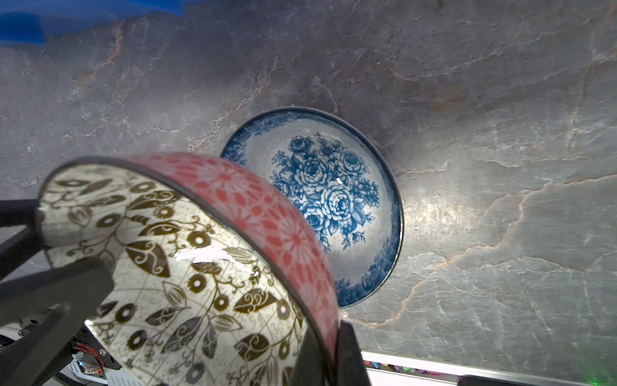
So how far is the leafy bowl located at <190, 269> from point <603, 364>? 0.271 m
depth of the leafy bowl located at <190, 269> 0.148 m
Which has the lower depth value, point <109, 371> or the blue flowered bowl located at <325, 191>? the blue flowered bowl located at <325, 191>
